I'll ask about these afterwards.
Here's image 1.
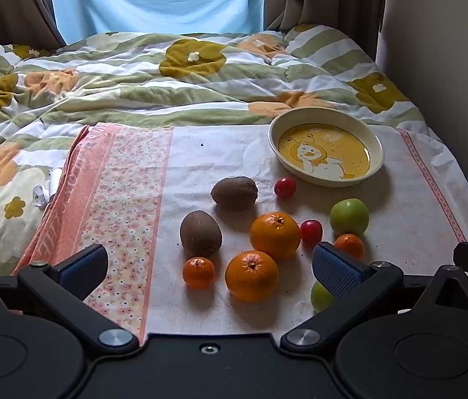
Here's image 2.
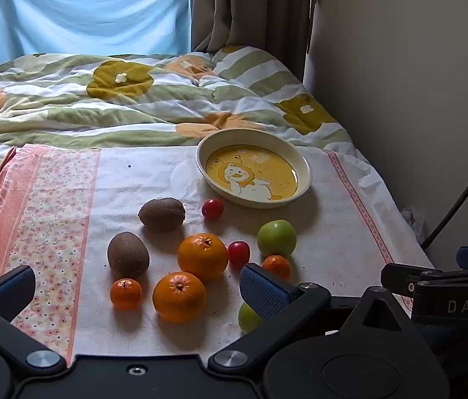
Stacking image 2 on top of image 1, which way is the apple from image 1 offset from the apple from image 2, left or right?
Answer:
right
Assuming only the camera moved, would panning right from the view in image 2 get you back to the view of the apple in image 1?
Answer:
no
